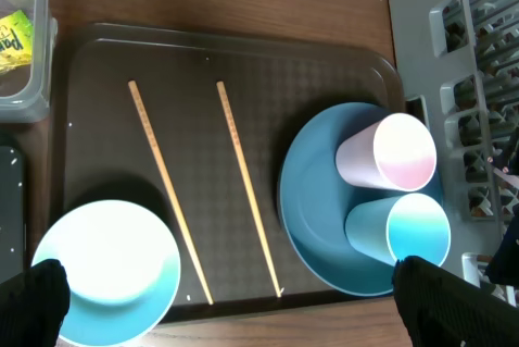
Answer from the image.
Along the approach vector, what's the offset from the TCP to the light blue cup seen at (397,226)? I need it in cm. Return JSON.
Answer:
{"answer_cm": 22.8}
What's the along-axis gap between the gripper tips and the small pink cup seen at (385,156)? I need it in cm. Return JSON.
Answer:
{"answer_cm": 25.3}
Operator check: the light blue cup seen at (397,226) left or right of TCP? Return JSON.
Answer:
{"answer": "right"}
